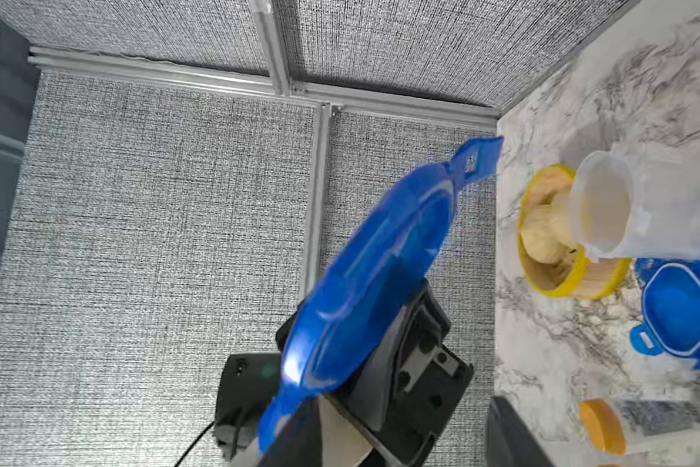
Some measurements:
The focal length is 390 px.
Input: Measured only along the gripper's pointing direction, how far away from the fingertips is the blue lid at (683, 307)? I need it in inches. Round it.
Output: 10 inches
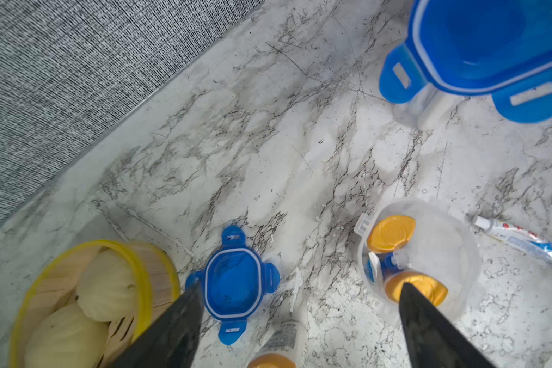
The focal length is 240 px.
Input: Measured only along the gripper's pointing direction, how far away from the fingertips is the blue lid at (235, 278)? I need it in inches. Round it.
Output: 6 inches
